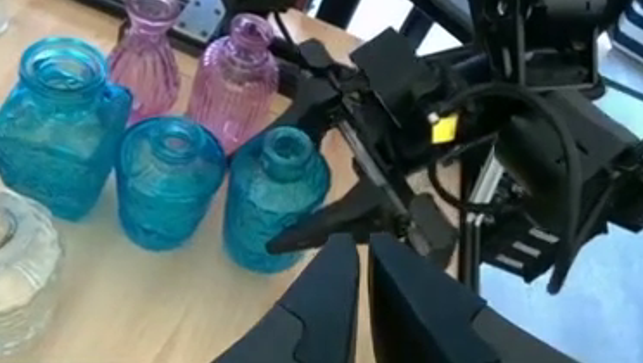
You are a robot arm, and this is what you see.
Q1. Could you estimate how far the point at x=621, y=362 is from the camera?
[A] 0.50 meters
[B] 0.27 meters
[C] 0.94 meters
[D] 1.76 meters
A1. [D]

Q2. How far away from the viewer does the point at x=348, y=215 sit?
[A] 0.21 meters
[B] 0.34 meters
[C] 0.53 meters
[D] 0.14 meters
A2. [B]

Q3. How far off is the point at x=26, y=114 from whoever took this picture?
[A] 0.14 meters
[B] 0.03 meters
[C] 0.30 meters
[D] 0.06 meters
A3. [C]

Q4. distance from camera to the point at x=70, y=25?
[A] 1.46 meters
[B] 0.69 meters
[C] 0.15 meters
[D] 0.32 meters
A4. [B]

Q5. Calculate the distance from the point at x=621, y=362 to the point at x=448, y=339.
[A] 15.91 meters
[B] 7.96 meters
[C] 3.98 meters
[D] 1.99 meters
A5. [D]

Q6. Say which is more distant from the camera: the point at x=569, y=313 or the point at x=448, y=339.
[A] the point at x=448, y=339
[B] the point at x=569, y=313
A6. [B]

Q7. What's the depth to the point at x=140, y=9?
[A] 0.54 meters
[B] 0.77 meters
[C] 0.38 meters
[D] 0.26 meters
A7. [C]

